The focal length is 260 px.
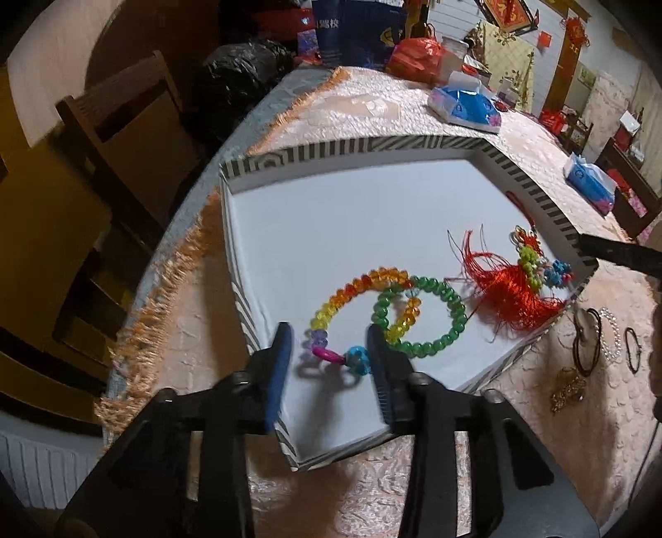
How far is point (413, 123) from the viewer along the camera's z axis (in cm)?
33.7

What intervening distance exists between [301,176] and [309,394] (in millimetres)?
185

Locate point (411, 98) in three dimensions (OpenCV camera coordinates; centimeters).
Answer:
(17.4, -36.0, 42.1)

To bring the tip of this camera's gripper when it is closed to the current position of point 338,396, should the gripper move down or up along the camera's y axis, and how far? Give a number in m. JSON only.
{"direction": "down", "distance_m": 0.034}

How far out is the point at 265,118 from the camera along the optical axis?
1.100ft

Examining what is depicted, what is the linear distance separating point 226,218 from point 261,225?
0.043 meters

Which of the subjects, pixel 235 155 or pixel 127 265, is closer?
pixel 235 155

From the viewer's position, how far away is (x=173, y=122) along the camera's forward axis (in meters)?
0.486

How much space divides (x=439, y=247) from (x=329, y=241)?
0.289ft

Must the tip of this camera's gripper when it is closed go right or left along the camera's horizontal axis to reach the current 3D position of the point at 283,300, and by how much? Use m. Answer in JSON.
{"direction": "left", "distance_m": 0.028}

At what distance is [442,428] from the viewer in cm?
4.9

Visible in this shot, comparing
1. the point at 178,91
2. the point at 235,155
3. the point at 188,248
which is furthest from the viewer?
the point at 178,91

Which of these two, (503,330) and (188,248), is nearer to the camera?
(503,330)

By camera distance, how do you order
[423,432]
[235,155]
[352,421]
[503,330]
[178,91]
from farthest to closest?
[178,91] > [235,155] > [503,330] > [352,421] > [423,432]

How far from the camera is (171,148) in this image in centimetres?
50.2

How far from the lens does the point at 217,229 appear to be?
194 mm

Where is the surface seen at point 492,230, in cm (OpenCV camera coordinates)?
(15.8, -3.9, 20.6)

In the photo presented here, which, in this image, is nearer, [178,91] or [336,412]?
[336,412]

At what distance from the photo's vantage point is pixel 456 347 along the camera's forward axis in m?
0.144

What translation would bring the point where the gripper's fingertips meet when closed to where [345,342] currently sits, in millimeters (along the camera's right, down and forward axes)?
(11, 7, 15)

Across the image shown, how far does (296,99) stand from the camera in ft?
1.244

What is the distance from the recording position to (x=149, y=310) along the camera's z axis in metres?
0.151

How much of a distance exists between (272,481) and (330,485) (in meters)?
0.030

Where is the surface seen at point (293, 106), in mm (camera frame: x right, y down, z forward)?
(-54, -266, 348)

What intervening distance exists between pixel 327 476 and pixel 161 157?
2.176ft

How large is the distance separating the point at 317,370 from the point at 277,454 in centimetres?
5.4

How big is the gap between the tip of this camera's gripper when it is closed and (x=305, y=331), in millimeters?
23
